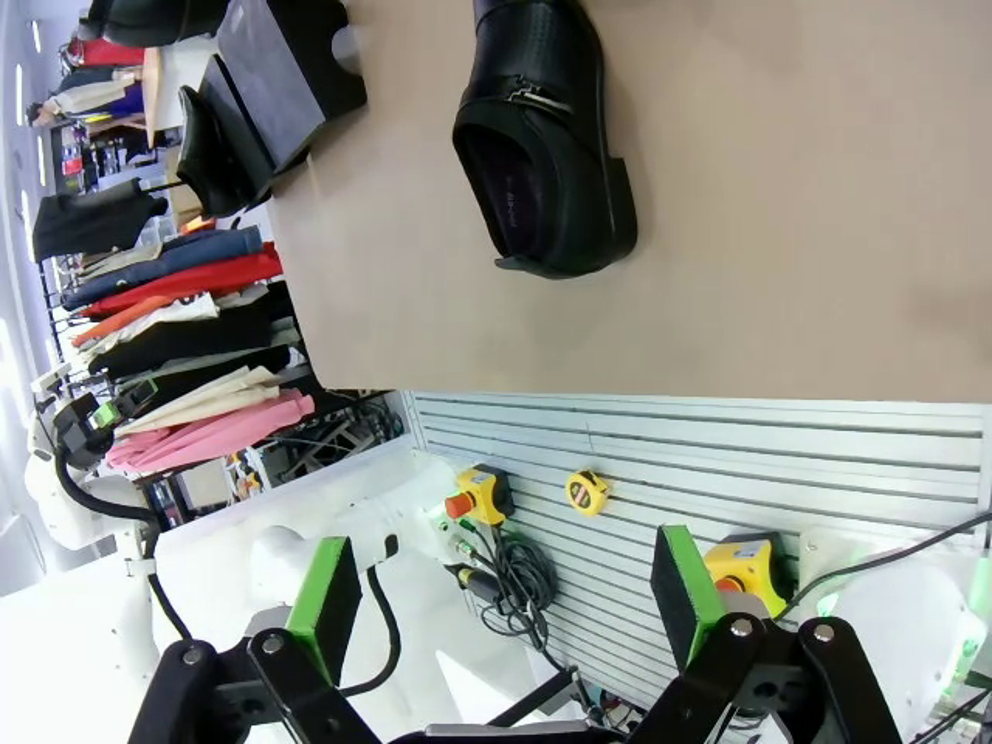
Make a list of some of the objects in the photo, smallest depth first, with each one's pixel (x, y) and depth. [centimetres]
black leather shoe: [532, 148], 33.6 cm
yellow tape measure: [586, 490], 72.9 cm
black garment: [84, 223], 152.9 cm
white garment: [141, 253], 155.8 cm
white garment: [200, 307], 167.1 cm
black garment: [171, 386], 169.0 cm
red garment: [231, 275], 174.7 cm
pink garment: [223, 434], 178.5 cm
black garment: [244, 327], 181.5 cm
white garment: [245, 386], 183.1 cm
black garment: [89, 75], 298.7 cm
white garment: [95, 95], 314.9 cm

